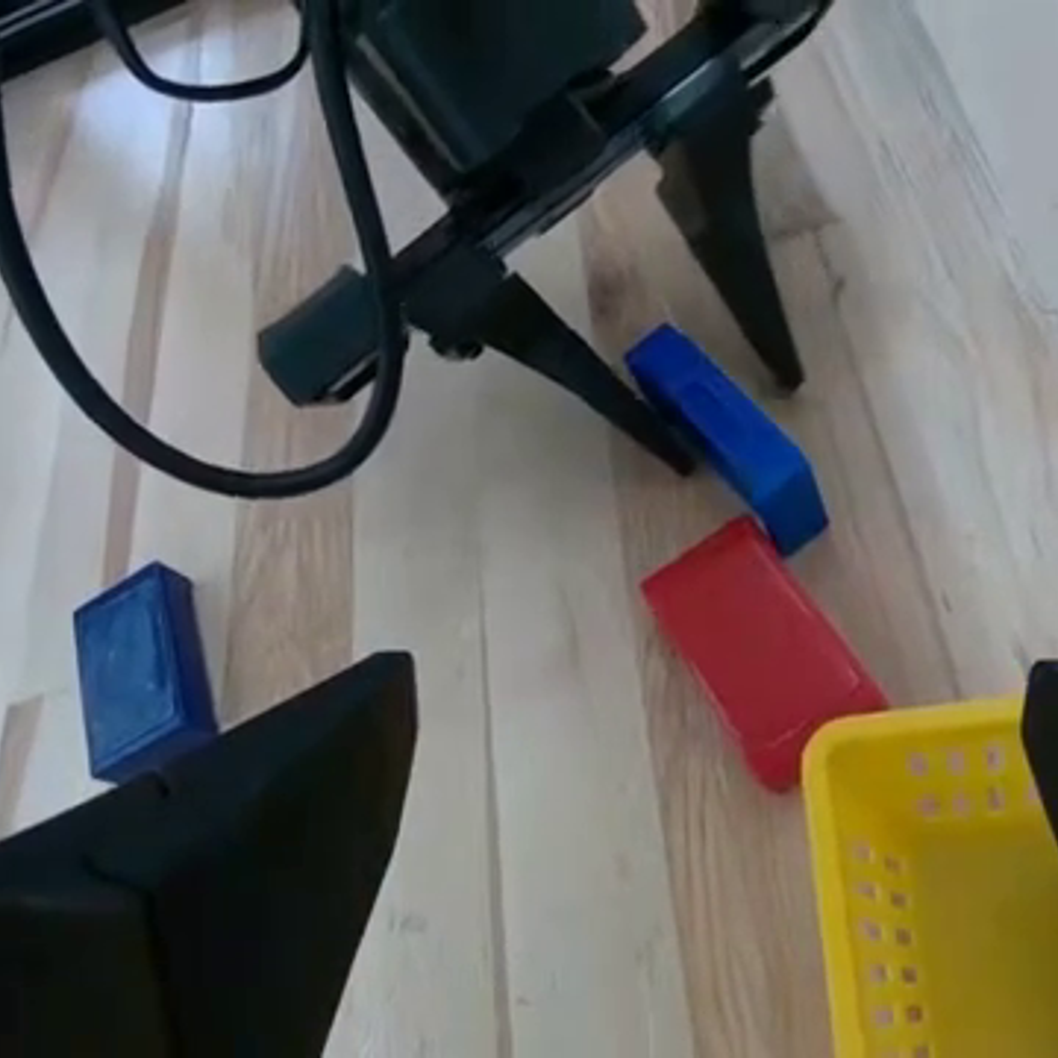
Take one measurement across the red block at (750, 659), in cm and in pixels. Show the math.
Real span ≈ 3.3 cm
Opposite edges: (706, 692), (818, 611)
Span in pixels = √((818 - 706)² + (692 - 611)²) = 138 px
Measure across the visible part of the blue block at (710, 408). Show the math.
Real span ≈ 7.0 cm
Opposite edges: (650, 338), (819, 534)
Span in pixels = √((819 - 650)² + (534 - 338)²) = 259 px
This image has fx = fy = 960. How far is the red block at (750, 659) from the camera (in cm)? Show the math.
Depth = focal length × real span / span in pixels = 960 × 3.3 / 138 = 23.0 cm
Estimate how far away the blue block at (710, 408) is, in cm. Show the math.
Depth = focal length × real span / span in pixels = 960 × 7.0 / 259 = 25.9 cm
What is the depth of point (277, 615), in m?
0.302
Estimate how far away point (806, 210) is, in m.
0.306
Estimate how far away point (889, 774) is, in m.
0.186
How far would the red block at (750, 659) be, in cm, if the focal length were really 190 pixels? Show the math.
Depth = focal length × real span / span in pixels = 190 × 3.3 / 138 = 4.5 cm
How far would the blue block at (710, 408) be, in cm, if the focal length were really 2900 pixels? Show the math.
Depth = focal length × real span / span in pixels = 2900 × 7.0 / 259 = 78.4 cm
